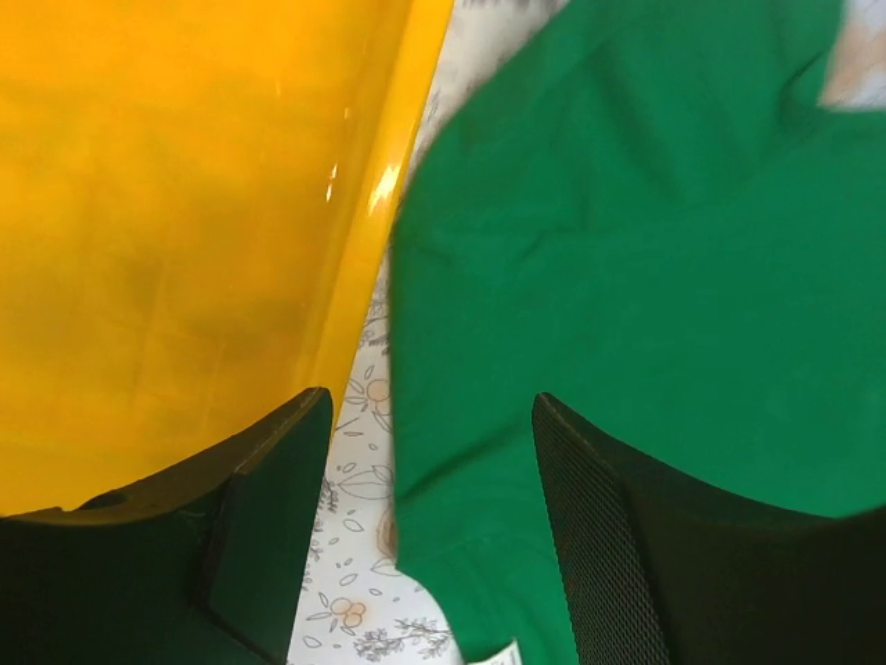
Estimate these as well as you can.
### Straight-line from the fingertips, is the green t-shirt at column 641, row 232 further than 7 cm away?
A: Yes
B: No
A

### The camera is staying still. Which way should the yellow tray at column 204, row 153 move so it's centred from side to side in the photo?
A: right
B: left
A

